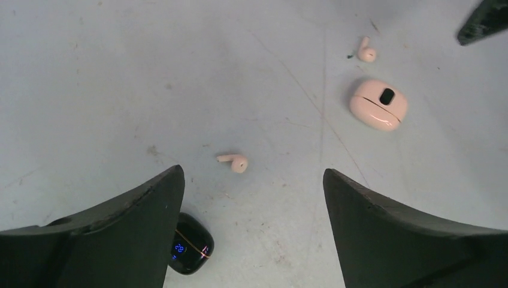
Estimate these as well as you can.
tool tip to the beige-pink charging case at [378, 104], distance please
[A] 3.6 cm [B] 17.0 cm [C] 10.1 cm [D] 6.1 cm
-> B
